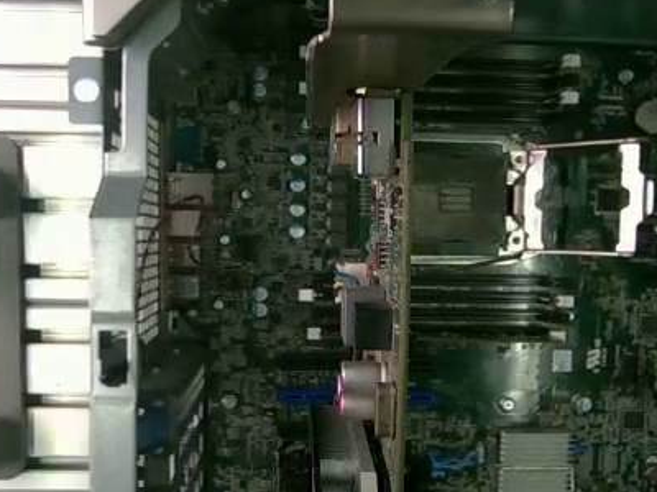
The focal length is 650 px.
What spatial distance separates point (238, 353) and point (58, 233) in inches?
5.20

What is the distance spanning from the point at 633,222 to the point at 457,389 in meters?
0.13

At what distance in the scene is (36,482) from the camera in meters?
0.39

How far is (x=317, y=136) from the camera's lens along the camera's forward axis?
0.37 meters

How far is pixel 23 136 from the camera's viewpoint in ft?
1.27

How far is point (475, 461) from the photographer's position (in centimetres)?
38.0

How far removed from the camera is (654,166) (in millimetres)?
383

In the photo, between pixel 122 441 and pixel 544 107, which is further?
pixel 544 107

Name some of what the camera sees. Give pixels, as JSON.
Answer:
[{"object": "gpu", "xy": [373, 368]}]

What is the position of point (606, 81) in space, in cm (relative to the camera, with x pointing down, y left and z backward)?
(-9.6, -16.2, -38.1)

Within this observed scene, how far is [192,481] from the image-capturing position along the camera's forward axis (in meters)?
0.33

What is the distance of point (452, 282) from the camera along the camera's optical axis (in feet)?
1.24

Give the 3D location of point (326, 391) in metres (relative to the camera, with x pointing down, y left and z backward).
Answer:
(0.085, 0.001, -0.375)

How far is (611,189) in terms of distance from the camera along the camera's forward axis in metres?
0.38

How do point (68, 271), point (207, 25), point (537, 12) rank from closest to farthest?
1. point (207, 25)
2. point (537, 12)
3. point (68, 271)

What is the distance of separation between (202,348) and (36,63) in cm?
19.7

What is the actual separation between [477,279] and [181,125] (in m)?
0.19
